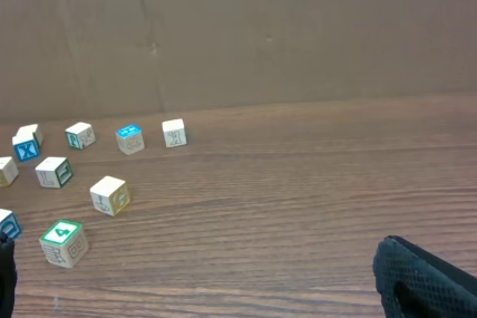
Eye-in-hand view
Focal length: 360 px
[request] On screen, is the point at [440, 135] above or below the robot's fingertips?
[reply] Above.
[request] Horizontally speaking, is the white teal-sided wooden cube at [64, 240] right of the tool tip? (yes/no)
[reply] No.
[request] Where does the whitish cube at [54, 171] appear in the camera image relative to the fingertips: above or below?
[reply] Above.
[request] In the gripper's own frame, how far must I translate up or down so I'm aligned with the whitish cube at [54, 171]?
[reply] Down by 17.7 centimetres.
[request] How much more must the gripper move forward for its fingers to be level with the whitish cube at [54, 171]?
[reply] 31.8 centimetres.
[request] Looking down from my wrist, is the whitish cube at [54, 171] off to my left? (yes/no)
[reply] Yes.
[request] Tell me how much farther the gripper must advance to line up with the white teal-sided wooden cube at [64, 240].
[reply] 18.6 centimetres.
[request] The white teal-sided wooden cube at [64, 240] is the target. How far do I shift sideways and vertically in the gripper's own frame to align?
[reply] Left by 13.0 centimetres / down by 16.8 centimetres.
